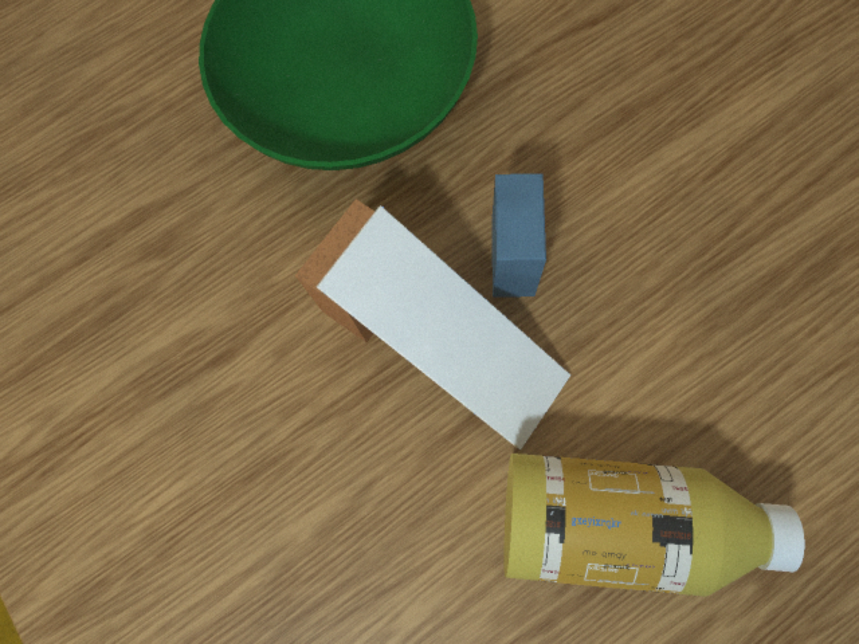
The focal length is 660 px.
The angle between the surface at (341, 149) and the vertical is 60 deg.
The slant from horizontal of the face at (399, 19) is 31 deg.
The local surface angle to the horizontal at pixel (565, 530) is 9 deg.
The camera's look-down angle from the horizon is 74 deg.
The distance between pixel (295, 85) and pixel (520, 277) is 20 centimetres.
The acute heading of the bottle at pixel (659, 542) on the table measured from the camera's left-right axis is 5 deg.
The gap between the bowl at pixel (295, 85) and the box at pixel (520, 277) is 5 centimetres.
